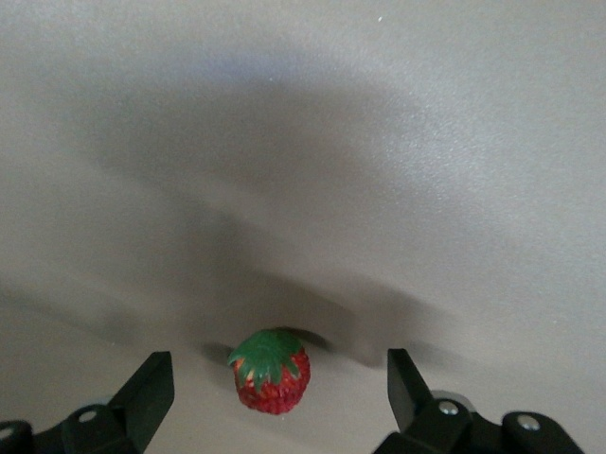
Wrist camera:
Who's closer to the camera, the spot at 452,392 or the spot at 312,113?
Of the spot at 452,392 and the spot at 312,113, the shallower in depth is the spot at 312,113.

Is the camera closer to the spot at 445,58 than to the spot at 175,388? Reply YES or NO.
YES

What is the distance between the camera and the spot at 543,207, in millimeters?
From the lens, the spot at 543,207 is about 145 millimetres away.

What's the range from the camera to the spot at 225,218, in millimeters?
The image puts the spot at 225,218 at a depth of 149 millimetres.

Give me the depth of the spot at 336,279. Give it in millimeters.
The spot at 336,279 has a depth from the camera of 155 millimetres.

Say how far the spot at 452,392 is from the spot at 312,113. Give it in millimeters.
The direct distance between the spot at 452,392 and the spot at 312,113 works out to 139 millimetres.

